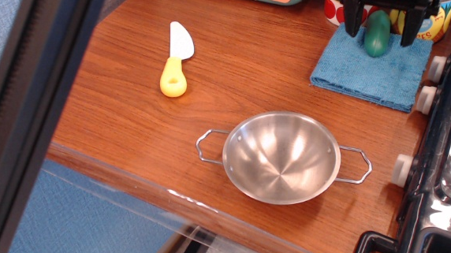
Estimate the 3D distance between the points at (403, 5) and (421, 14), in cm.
2.2
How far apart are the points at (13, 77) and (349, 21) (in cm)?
38.7
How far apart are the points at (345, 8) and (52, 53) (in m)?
0.370
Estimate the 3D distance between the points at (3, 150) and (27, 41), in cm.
4.1
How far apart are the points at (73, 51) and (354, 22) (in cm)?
37.0
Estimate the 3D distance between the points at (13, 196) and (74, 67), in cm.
5.7
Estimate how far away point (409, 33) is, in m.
0.482
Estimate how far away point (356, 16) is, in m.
0.500
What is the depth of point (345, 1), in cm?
48.8
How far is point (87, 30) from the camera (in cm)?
18.4
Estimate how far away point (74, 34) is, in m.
0.180
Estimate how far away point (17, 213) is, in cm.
19.6
